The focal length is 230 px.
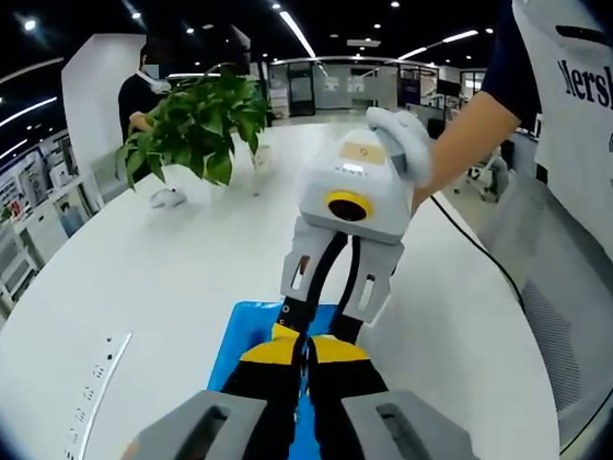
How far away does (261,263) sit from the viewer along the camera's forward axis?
0.358 m

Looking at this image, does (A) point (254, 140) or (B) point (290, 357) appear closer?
(B) point (290, 357)

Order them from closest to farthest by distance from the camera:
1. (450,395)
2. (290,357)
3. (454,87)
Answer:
(290,357), (450,395), (454,87)

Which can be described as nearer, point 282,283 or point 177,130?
point 282,283

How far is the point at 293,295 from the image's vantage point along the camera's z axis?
16.4cm

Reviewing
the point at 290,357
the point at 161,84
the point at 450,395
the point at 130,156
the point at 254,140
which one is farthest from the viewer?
the point at 161,84

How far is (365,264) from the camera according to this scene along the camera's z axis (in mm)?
163

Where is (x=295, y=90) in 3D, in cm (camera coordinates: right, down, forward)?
(-30.3, -391.0, 561.5)

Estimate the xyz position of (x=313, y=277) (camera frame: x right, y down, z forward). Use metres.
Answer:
(0.005, 0.035, 0.167)

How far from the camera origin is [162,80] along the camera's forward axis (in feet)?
3.047

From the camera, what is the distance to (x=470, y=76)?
12.941 ft

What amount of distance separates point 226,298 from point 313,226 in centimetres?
19.5

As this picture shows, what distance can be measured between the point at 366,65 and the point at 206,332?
22.305 feet

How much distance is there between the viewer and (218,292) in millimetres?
309

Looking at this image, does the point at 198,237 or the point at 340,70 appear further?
the point at 340,70

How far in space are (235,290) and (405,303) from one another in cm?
23.4

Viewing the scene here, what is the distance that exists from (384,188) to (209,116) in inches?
15.95

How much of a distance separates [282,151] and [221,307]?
77.1 cm

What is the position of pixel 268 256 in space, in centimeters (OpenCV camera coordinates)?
(-6.1, 4.4, 37.1)

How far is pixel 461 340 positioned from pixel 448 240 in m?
0.209

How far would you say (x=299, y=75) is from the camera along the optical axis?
5.339 metres

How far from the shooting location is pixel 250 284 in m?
0.322

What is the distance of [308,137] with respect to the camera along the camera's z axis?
1145mm
